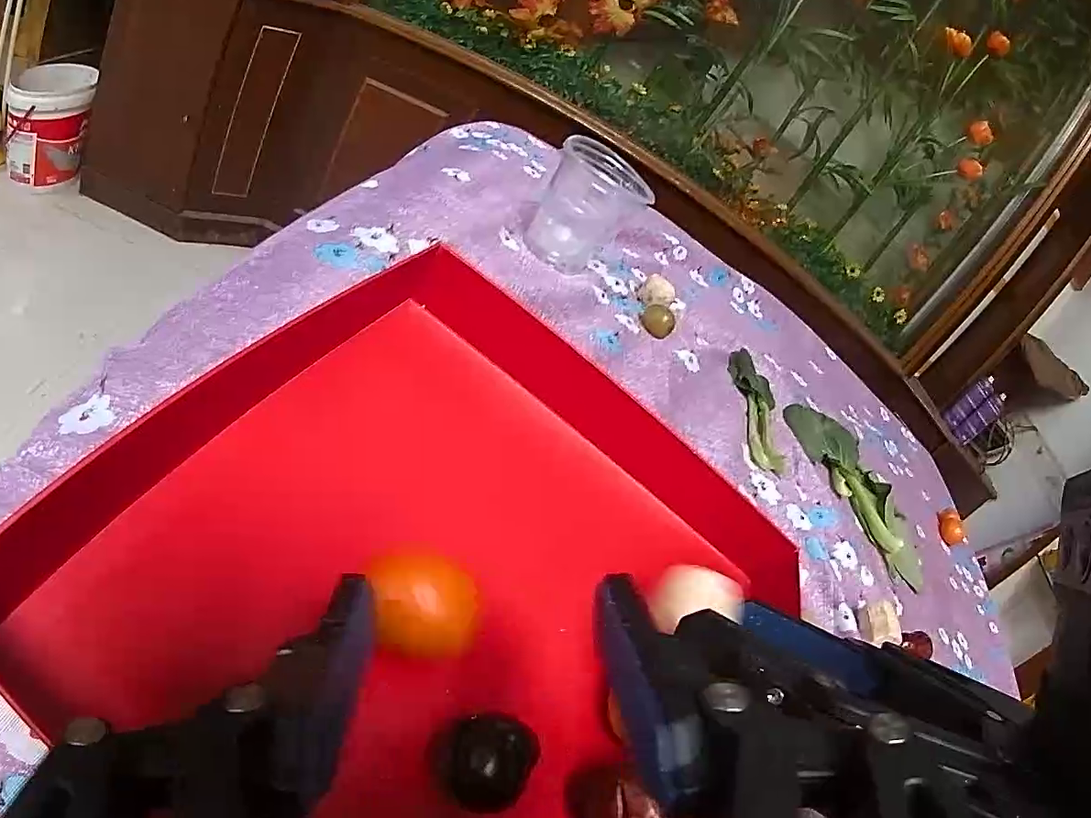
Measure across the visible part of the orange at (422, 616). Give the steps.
Physical size ≈ 2.8 cm
Edge pixels: (422, 552), (422, 657)
Apparent size = 657 - 552 = 105 px
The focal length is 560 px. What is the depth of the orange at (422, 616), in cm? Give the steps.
Distance = focal length × physical size / apparent size = 560 × 2.8 / 105 = 14.9 cm
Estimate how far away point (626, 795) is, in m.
0.130
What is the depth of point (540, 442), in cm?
24.5
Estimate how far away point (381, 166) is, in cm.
126.6
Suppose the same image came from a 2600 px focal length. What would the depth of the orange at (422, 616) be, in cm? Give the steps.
Distance = focal length × physical size / apparent size = 2600 × 2.8 / 105 = 69.3 cm
